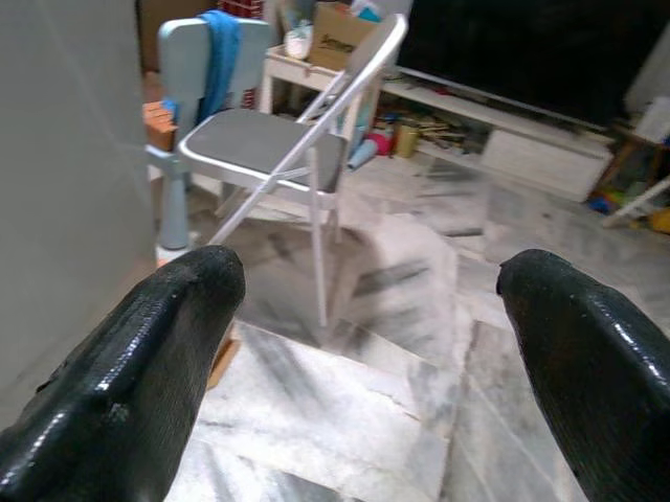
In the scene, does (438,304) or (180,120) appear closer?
(180,120)

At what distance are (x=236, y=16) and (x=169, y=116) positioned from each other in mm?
826

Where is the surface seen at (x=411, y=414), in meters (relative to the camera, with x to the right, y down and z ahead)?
(0.178, 0.397, 0.997)

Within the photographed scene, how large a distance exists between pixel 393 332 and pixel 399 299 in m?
0.144

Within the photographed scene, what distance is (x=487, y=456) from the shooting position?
3.120 feet

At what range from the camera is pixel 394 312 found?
1.269 m

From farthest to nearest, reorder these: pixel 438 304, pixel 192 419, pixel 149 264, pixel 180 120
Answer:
pixel 438 304 → pixel 180 120 → pixel 149 264 → pixel 192 419

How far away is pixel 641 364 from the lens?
61 mm

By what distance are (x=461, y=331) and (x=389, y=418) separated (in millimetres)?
408

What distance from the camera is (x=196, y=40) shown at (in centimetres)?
97.9

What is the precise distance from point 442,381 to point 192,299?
1.117 m

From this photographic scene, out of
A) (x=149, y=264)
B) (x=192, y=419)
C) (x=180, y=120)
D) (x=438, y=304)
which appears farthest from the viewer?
(x=438, y=304)

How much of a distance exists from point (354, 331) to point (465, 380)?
0.319 m

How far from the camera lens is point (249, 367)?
3.317 feet

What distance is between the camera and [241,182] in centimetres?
94.0

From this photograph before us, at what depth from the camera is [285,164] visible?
34.93 inches

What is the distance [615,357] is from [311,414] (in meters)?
0.956

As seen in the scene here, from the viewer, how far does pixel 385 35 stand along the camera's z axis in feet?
2.750

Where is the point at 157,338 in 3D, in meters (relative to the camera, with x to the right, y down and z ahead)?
(-0.026, 0.014, 0.062)

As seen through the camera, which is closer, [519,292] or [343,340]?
[519,292]

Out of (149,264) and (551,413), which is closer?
(551,413)

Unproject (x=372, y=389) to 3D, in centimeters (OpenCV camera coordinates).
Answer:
(8.7, 34.8, 103.0)

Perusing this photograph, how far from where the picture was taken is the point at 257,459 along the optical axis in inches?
33.38
